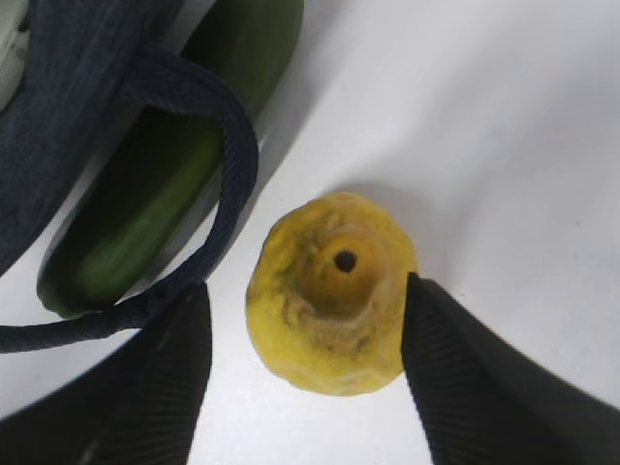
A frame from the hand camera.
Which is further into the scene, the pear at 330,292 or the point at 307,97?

The point at 307,97

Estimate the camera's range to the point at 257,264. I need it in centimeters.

18.8 cm

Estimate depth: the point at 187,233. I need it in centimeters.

23.6 cm

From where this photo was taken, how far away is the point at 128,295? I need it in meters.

0.234 m

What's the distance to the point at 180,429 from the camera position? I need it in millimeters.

96 mm

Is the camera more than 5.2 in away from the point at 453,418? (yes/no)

No

